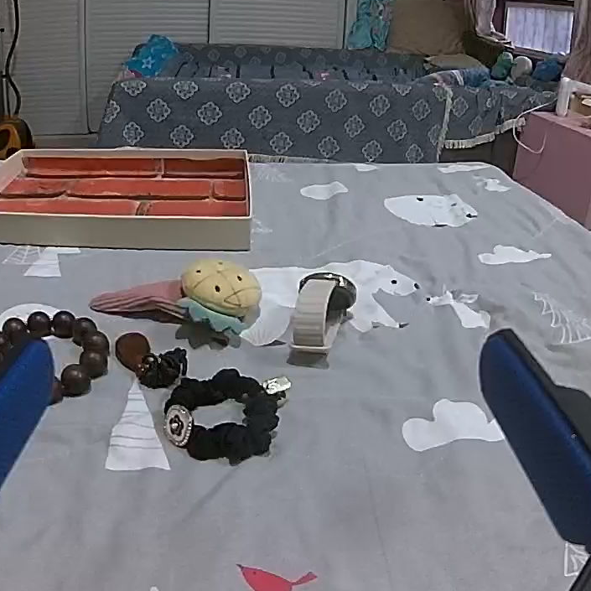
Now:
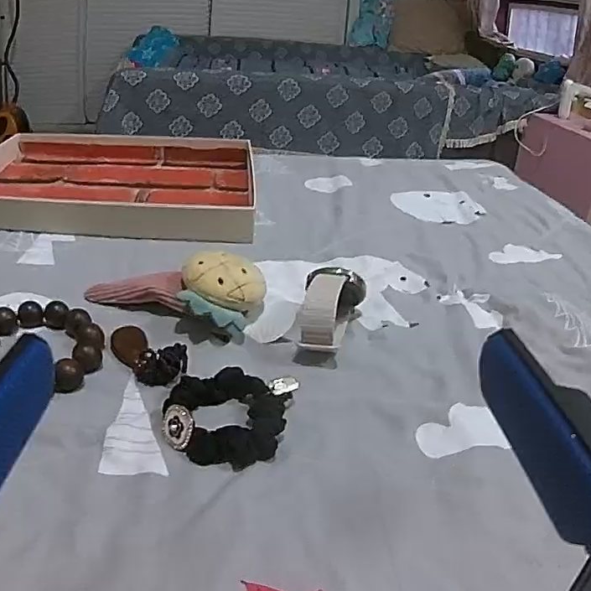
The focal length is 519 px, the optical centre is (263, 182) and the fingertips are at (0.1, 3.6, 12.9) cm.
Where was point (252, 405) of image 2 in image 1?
[248, 404]
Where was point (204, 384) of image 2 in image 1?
[202, 385]
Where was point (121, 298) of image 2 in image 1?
[125, 307]
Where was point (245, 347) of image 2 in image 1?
[242, 350]
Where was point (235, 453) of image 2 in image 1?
[232, 449]
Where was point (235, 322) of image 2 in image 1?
[232, 326]
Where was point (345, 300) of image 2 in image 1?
[336, 303]
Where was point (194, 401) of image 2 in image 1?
[194, 401]
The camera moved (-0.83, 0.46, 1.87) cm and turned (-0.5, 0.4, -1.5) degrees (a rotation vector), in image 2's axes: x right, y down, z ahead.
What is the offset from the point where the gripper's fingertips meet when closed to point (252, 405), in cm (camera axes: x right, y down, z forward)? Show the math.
Match in image 1: (248, 404)
Lens distortion: too large to triangulate
Depth ≈ 26.5 cm
Right of the camera ≈ -0.6 cm
Down from the camera ≈ 12.2 cm
Offset = (right, down, depth) − fingertips = (-0.6, 12.2, 26.5) − (0.1, 3.6, 12.9) = (-0.7, 8.6, 13.6) cm
Is that point where the fingertips would close? no
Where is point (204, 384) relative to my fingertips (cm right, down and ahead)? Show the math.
Match in image 1: (202, 385)
Lens distortion: large, but it mostly cancels out here
With the camera's turn undone = (202, 385) rotated by (0.5, -0.4, 1.5) degrees = (193, 378)
Disparity in x = 193 − 204 = -11 px
Pixels from centre = 193 − 263 = -70 px
Depth = (focal length × move right − pixels from centre × move ahead) ÷ disparity = (519 × (-0.83) − (-70) × 1.87) ÷ (-11) = (-430.77 − (-130.9)) ÷ (-11) = -299.87 ÷ (-11) = 27.3 cm
Right of the camera ≈ -3.3 cm
Down from the camera ≈ 11.3 cm
Offset = (right, down, depth) − fingertips = (-3.3, 11.3, 27.3) − (0.1, 3.6, 12.9) = (-3.4, 7.7, 14.4) cm
Is that point where the fingertips would close? no
